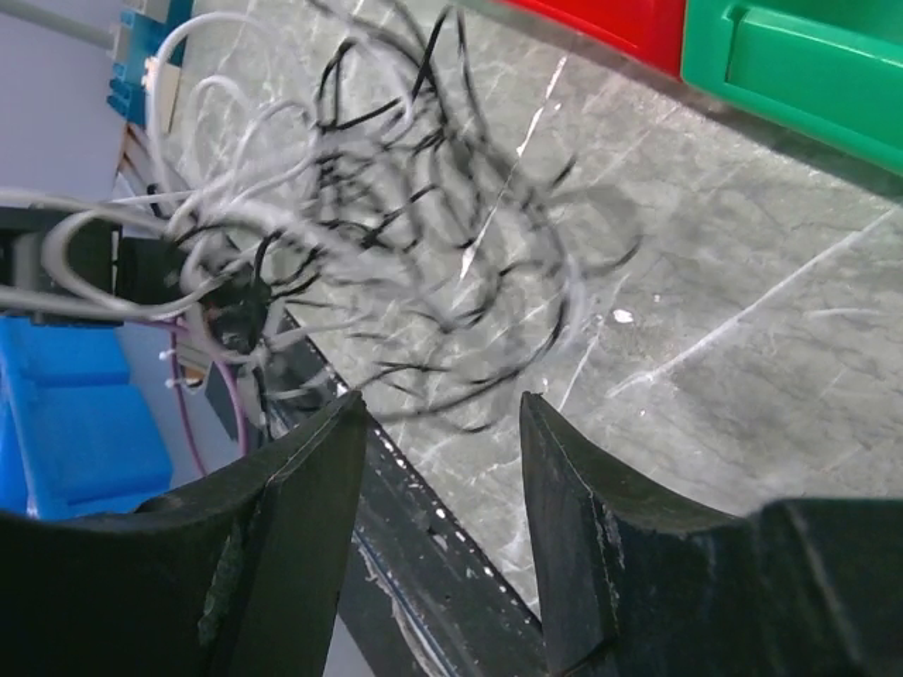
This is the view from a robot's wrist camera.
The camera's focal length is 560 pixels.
- To set a sponge in the opposite half of the image from the part of the green bin @ [813, 66], should the robot put it in the right or left half?
- left
- Of the two upright gridlines in a rule-of-thirds overlay, which one, left or right, is more distant from the glossy red bin @ [644, 28]?
- left
